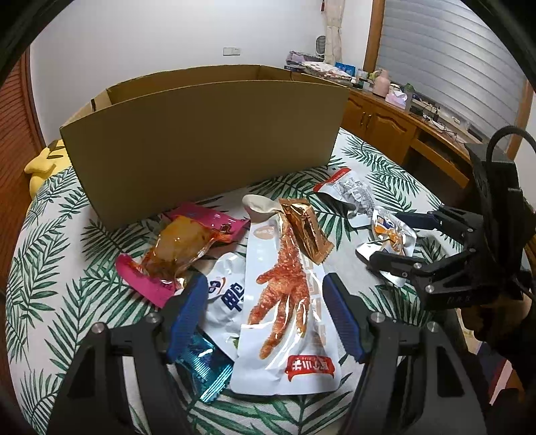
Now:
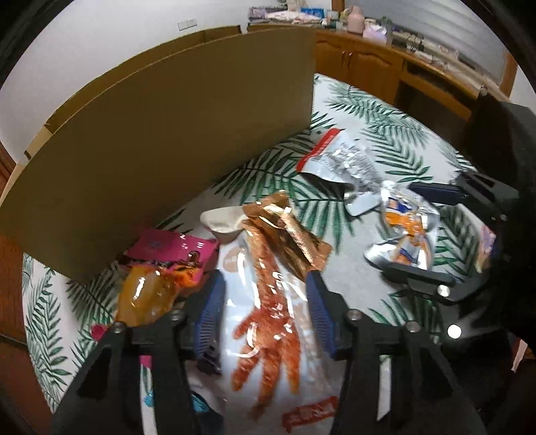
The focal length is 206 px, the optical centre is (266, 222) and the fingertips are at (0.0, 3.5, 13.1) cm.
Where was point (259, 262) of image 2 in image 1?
[283, 237]
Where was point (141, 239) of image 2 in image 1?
[179, 209]
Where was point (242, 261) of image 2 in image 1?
[270, 234]
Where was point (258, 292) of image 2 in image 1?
[279, 257]
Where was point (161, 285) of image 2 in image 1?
[201, 234]
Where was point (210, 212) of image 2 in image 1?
[252, 196]
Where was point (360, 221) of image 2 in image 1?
[356, 232]
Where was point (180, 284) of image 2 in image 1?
[215, 239]
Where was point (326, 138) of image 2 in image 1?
[339, 173]
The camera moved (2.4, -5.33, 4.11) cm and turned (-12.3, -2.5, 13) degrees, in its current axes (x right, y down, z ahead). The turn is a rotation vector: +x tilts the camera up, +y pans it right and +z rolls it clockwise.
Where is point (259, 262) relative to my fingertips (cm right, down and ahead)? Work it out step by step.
In image 1: (283, 237)
Lens distortion: small
With the camera's turn undone = (283, 237) rotated by (12.3, 2.5, -13) degrees = (290, 188)
Parallax in y = 188 - 262 = -74 px
Pixels from centre = 188 - 222 = -34 px
Depth = (focal length * move down - pixels from centre * move ahead) / parallax = (206 * (-5.33) - (-34) * 4.11) / (-74) = (-1097.98 - (-139.74)) / (-74) = -958.24 / (-74) = 12.9 cm
Right of the camera = (x - centre x) * depth / focal length = (259 - 266) * 12.9 / 206 = -0.4 cm
Down from the camera = (y - centre y) * depth / focal length = (262 - 222) * 12.9 / 206 = 2.5 cm
From the fingertips = (right, down, depth) - fingertips = (-0.4, 2.5, 12.9) - (0.0, 3.5, 13.1) = (-0.4, -1.0, -0.2) cm
If I closed now, would that point be between the fingertips? yes
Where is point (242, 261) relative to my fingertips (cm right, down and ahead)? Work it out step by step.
In image 1: (270, 234)
Lens distortion: small
With the camera's turn undone = (270, 234) rotated by (12.3, 2.5, -13) degrees = (277, 188)
Parallax in y = 188 - 261 = -73 px
Pixels from centre = 188 - 222 = -34 px
Depth = (focal length * move down - pixels from centre * move ahead) / parallax = (206 * (-5.33) - (-34) * 4.11) / (-73) = (-1097.98 - (-139.74)) / (-73) = -958.24 / (-73) = 13.1 cm
Right of the camera = (x - centre x) * depth / focal length = (242 - 266) * 13.1 / 206 = -1.5 cm
Down from the camera = (y - centre y) * depth / focal length = (261 - 222) * 13.1 / 206 = 2.5 cm
From the fingertips = (right, down, depth) - fingertips = (-1.5, 2.5, 13.1) - (0.0, 3.5, 13.1) = (-1.5, -1.0, 0.0) cm
If I closed now, would that point be between the fingertips? yes
